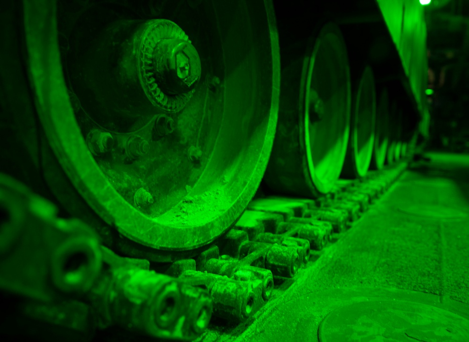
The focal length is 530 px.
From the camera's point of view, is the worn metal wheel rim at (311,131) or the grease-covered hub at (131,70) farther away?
The worn metal wheel rim.
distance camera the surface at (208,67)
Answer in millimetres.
Around 1236 mm.
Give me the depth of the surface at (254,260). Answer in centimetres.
Around 109.9 cm.
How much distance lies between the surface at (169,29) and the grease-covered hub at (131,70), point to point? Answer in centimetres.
Around 11.8 cm.
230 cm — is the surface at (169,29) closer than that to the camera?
Yes.
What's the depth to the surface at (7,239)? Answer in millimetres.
Around 557 mm.
